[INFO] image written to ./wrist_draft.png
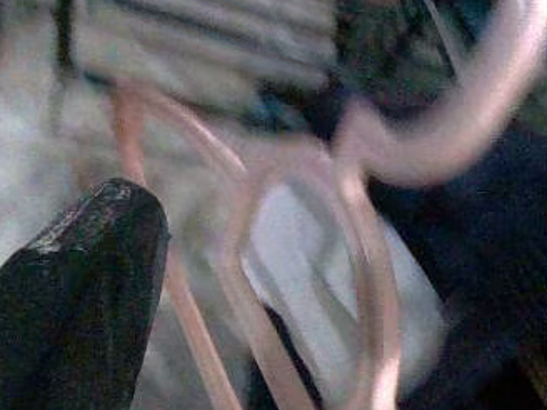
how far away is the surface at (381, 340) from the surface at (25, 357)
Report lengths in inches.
4.9
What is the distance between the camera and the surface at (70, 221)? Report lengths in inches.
3.4
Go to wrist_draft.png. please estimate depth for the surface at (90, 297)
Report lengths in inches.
2.9
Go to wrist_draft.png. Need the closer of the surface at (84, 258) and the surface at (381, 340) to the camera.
surface at (84, 258)
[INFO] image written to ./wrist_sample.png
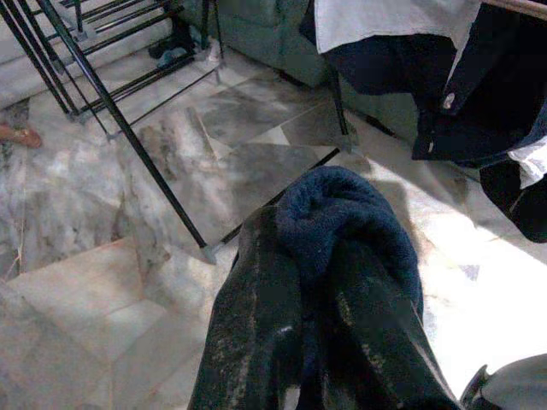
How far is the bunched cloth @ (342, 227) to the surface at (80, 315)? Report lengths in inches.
34.8
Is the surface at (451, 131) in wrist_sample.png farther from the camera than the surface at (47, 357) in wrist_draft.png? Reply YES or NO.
YES
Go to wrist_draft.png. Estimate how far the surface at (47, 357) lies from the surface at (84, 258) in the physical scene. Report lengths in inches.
0.5
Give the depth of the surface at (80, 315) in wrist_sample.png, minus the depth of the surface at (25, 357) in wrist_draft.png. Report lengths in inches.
28.5
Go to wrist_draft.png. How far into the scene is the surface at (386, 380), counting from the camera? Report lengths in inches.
6.8
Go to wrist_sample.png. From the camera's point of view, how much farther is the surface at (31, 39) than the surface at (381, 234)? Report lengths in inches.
29.3
